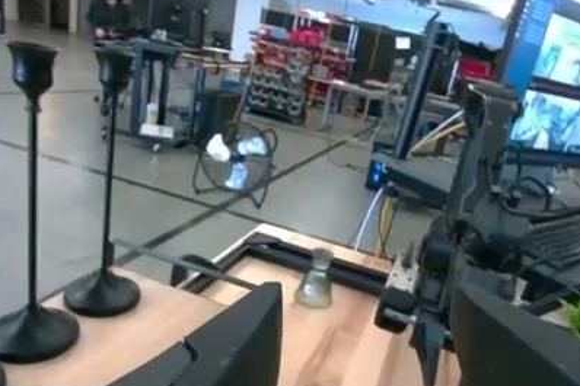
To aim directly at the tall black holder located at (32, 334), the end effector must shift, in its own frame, down.
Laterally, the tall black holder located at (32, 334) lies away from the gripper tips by 233 mm to the left.
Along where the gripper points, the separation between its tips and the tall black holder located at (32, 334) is 206 mm.
